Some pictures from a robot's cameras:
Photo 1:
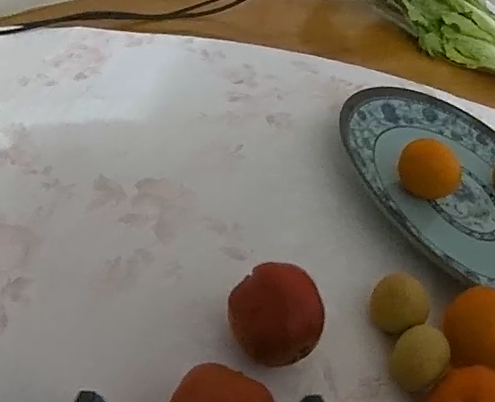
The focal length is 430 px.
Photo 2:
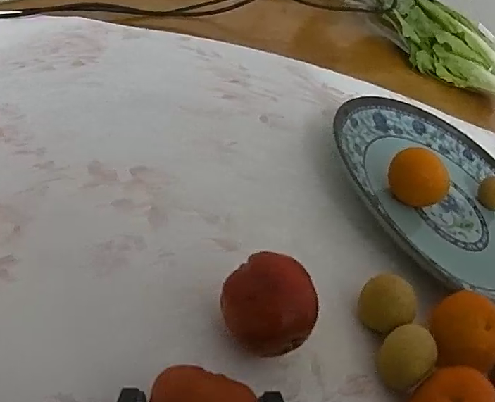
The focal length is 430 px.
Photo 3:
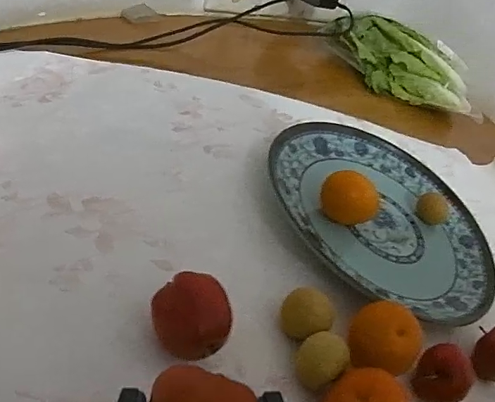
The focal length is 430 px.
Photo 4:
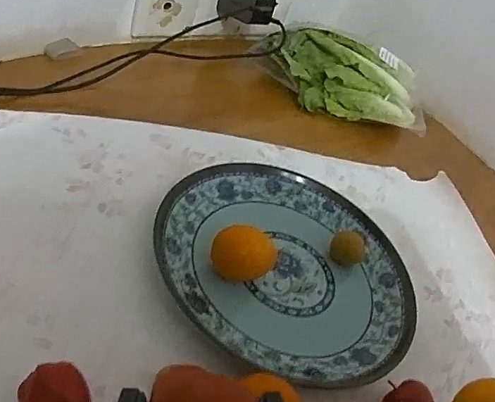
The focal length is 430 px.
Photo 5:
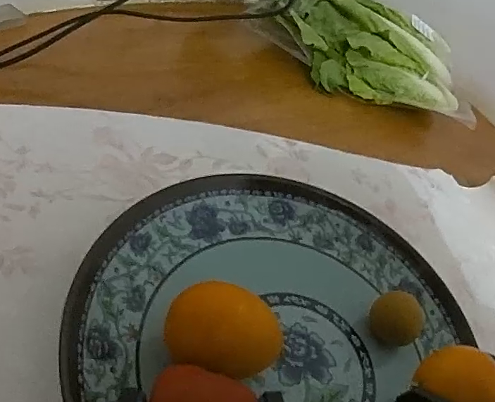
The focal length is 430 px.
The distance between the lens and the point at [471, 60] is 52.8 centimetres.
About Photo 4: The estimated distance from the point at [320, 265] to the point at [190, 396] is 19.7 centimetres.
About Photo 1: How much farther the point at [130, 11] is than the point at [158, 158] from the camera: 15.3 centimetres.
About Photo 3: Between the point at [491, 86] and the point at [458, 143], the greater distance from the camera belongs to the point at [491, 86].
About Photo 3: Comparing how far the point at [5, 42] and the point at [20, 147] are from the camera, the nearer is the point at [20, 147].
